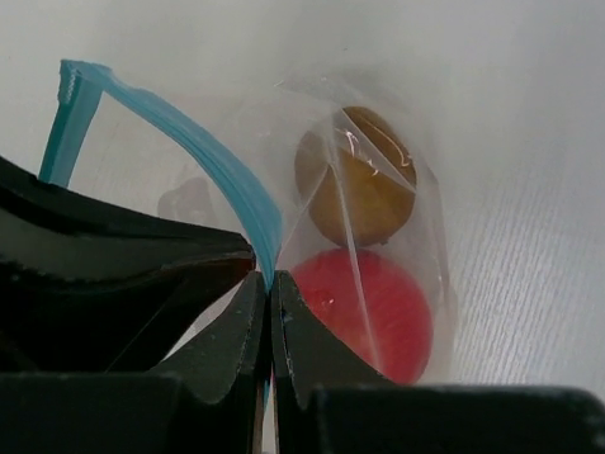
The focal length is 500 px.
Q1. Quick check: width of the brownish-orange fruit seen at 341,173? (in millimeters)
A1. 66

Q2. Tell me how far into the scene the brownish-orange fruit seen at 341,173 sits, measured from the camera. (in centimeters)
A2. 28.6

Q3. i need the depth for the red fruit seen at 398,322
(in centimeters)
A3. 27.4

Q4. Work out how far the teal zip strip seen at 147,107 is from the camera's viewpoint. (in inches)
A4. 12.6

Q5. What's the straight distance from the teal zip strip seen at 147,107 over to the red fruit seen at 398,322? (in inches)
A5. 8.0

